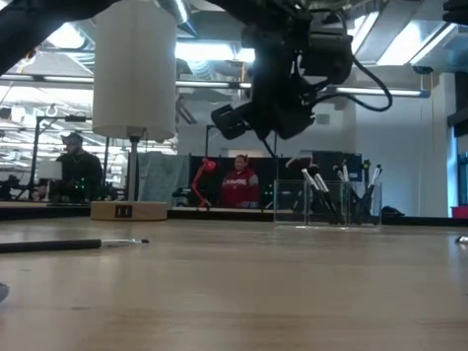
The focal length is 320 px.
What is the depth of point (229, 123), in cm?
47.8
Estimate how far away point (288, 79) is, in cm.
46.4
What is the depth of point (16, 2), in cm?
38.8
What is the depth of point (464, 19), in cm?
46.7
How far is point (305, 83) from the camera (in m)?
0.55
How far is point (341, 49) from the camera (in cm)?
43.0
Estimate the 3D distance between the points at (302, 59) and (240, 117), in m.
0.12
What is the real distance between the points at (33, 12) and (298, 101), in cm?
35.4
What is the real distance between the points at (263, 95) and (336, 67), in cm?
11.0
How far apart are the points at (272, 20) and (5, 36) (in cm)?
32.6
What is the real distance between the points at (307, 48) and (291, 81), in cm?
6.1
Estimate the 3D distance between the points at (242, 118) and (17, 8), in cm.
30.5
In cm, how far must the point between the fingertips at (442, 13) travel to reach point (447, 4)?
1.5
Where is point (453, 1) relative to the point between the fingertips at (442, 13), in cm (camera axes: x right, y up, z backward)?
0.5, 0.8, 1.8
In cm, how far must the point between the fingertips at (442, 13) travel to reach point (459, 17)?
2.4
